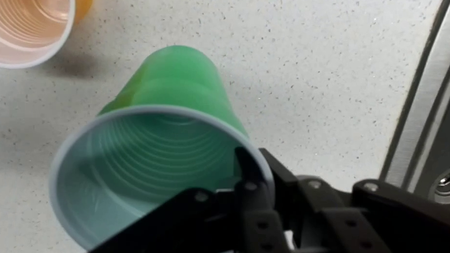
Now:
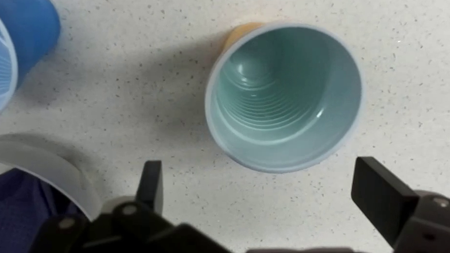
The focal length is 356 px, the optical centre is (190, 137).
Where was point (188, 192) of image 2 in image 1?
[4, 113]
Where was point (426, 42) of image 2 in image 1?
[235, 0]
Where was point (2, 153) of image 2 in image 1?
out of view
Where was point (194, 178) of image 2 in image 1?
[10, 99]
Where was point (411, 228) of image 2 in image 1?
on the gripper
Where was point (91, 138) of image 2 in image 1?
out of view
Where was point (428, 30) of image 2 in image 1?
out of view
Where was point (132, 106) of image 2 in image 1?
out of view
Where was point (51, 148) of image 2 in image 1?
out of view
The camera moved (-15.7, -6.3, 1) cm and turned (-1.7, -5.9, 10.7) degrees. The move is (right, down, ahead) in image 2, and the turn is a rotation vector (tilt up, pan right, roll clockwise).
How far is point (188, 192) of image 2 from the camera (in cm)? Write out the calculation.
Same point in image 1: (4, 113)
Lens distortion: small
Corrected for the turn = (4, 113) rotated by (1.7, 5.9, -10.7) degrees = (46, 134)
Parallax in x = 46 - 188 = -142 px
Pixels from centre = 46 - 190 = -144 px
Depth = (focal length * move right - pixels from centre * move ahead) / parallax = (356 * (-15.7) - (-144) * 1) / (-142) = (-5589.2 - (-144)) / (-142) = -5445.2 / (-142) = 38.3 cm
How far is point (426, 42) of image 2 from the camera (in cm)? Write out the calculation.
Same point in image 1: (235, 0)
Lens distortion: small
Corrected for the turn = (235, 0) rotated by (1.7, 5.9, -10.7) degrees = (245, -24)
Parallax in x = 245 - 426 = -181 px
Pixels from centre = 245 - 190 = 55 px
Depth = (focal length * move right - pixels from centre * move ahead) / parallax = (356 * (-15.7) - 55 * 1) / (-181) = (-5589.2 - 55) / (-181) = -5644.2 / (-181) = 31.2 cm
